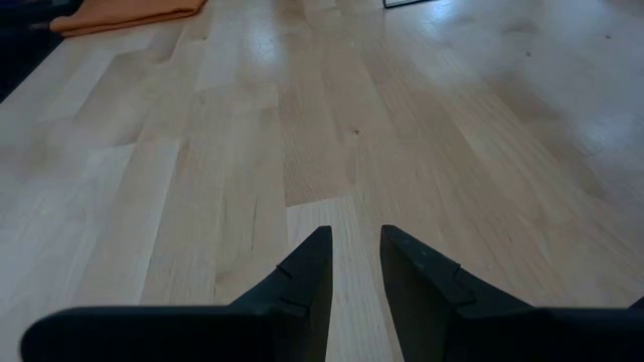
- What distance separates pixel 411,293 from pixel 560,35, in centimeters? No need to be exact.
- Roughly 34 cm in a straight line.
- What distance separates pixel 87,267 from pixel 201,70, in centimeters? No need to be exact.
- Roughly 24 cm in a straight line.
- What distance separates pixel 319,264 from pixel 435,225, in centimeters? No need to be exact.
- Roughly 13 cm in a straight line.
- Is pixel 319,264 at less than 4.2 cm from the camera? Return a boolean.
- False
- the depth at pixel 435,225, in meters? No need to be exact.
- I'd estimate 0.19 m.
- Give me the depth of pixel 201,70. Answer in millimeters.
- The depth is 363 mm.
